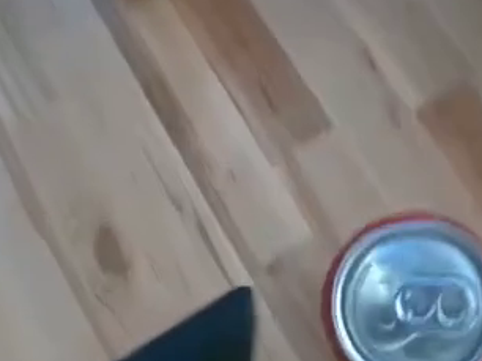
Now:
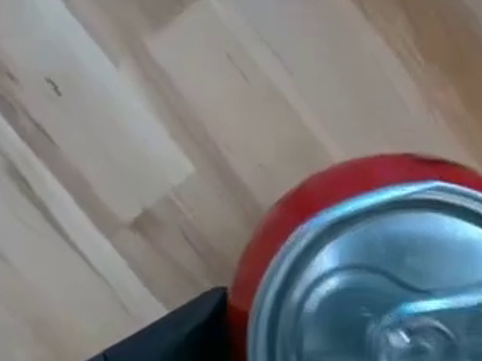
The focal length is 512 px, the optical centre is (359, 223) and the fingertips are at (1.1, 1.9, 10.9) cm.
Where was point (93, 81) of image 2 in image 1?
[257, 173]
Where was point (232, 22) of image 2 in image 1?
[349, 144]
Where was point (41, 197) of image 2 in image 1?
[214, 244]
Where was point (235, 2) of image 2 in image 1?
[353, 131]
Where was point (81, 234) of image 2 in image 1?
[235, 271]
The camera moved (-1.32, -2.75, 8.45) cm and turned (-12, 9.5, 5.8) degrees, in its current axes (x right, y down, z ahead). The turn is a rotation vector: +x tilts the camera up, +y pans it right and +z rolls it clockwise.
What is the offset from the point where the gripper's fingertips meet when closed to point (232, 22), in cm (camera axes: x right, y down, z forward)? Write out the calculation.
Same point in image 1: (349, 144)
Lens distortion: small, but the shift is too small to rely on once the turn is undone
Depth by eye ≈ 19.6 cm
Right of the camera = (x − centre x) × depth ÷ focal length = (232 − 359) × 19.6 ÷ 512 = -4.9 cm
Down from the camera = (y − centre y) × depth ÷ focal length = (22 − 223) × 19.6 ÷ 512 = -7.7 cm
Offset = (right, down, depth) − fingertips = (-4.9, -7.7, 19.6) − (1.1, 1.9, 10.9) = (-6.0, -9.6, 8.7) cm
Is that point where the fingertips would close? no
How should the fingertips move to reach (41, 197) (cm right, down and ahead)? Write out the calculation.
Same point in image 1: (214, 244)
Lens distortion: small
With the camera's turn undone = (214, 244) rotated by (12, -9.5, -5.8) degrees = (112, 154)
Shift in x = 112 − 41 = 71 px
Pixels from centre = 112 − 359 = -247 px
Depth = (focal length × move right − pixels from centre × move ahead) ÷ shift = (512 × (-1.32) − (-247) × 8.45) ÷ 71 = (-675.84 − (-2087.15)) ÷ 71 = 1411.31 ÷ 71 = 19.9 cm
Right of the camera = (x − centre x) × depth ÷ focal length = (41 − 359) × 19.9 ÷ 512 = -12.4 cm
Down from the camera = (y − centre y) × depth ÷ focal length = (197 − 223) × 19.9 ÷ 512 = -1.0 cm
Offset = (right, down, depth) − fingertips = (-12.4, -1.0, 19.9) − (1.1, 1.9, 10.9) = (-13.5, -2.9, 9.0) cm
Is that point where the fingertips would close? no
